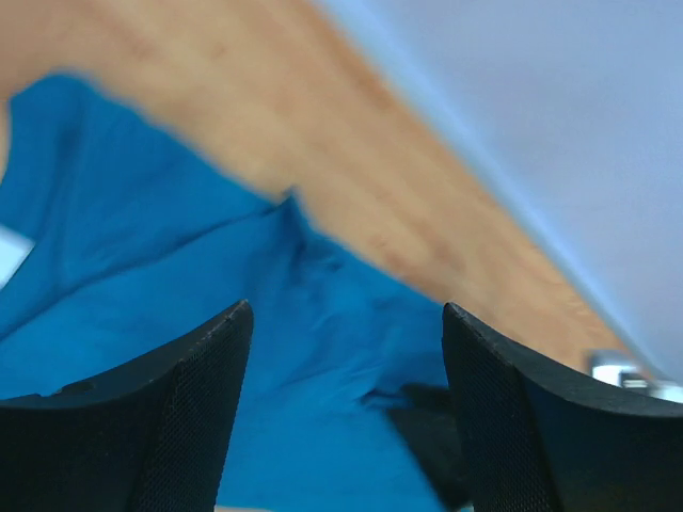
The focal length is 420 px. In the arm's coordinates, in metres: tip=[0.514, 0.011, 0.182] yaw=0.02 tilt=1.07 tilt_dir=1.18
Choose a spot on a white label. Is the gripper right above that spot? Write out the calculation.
White label: at (15, 248)
Where the gripper would land: (205, 302)
Gap right in the picture ≈ -0.101 m
Gap up in the picture ≈ 0.030 m
Picture right, in the arm's axes = (cos(yaw), sin(yaw)) = (cos(0.02), sin(0.02)) = (1.000, 0.020)
Picture up, in the arm's axes = (-sin(yaw), cos(yaw)) = (-0.020, 1.000)
Move = gap right · picture right + gap up · picture up = -0.101 · (1.000, 0.020) + 0.030 · (-0.020, 1.000) = (-0.102, 0.028) m
New position = tip + move = (0.514, 0.011) + (-0.102, 0.028) = (0.412, 0.039) m
Length of the move = √((-0.102)² + 0.028²) = 0.106 m
Lined up (within 0.02 m)? 0.106 ≥ 0.02, so no
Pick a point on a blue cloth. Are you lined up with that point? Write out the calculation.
Blue cloth: at (151, 242)
Where the gripper would land: (205, 302)
Gap right in the picture ≈ -0.035 m
Gap up in the picture ≈ 0.038 m
Picture right, in the arm's axes = (cos(yaw), sin(yaw)) = (cos(0.02), sin(0.02)) = (1.000, 0.020)
Picture up, in the arm's axes = (-sin(yaw), cos(yaw)) = (-0.020, 1.000)
Move = gap right · picture right + gap up · picture up = -0.035 · (1.000, 0.020) + 0.038 · (-0.020, 1.000) = (-0.036, 0.037) m
New position = tip + move = (0.514, 0.011) + (-0.036, 0.037) = (0.478, 0.048) m
Length of the move = √((-0.036)² + 0.037²) = 0.052 m
Lined up (within 0.02 m)? 0.052 ≥ 0.02, so no
